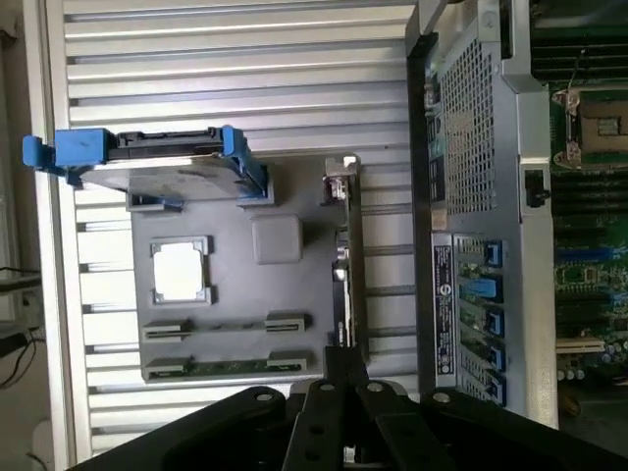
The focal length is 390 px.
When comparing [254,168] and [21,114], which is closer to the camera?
[254,168]

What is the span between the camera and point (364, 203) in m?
0.374

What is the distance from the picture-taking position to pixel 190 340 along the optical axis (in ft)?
1.190

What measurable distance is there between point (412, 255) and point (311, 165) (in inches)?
5.11

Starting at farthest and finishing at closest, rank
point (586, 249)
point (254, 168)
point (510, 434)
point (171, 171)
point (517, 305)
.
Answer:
point (586, 249)
point (254, 168)
point (171, 171)
point (517, 305)
point (510, 434)

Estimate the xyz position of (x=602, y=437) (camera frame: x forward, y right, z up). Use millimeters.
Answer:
(274, 207, -141)

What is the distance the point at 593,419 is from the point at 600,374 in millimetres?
60

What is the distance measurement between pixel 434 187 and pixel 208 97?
23.0 cm

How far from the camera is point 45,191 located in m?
0.369

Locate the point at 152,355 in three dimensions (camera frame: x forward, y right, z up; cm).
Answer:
(36.5, -15.3, -11.0)

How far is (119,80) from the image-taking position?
372 mm

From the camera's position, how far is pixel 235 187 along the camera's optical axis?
0.304 m

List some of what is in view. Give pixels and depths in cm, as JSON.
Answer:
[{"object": "grey fixture tray", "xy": [239, 290], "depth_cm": 36.2}, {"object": "ram", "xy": [231, 369], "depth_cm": 34.9}]

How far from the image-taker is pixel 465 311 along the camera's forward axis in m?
0.335

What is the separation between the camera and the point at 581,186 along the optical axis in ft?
1.146

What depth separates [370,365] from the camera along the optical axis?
1.223 feet

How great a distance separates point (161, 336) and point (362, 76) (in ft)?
1.002
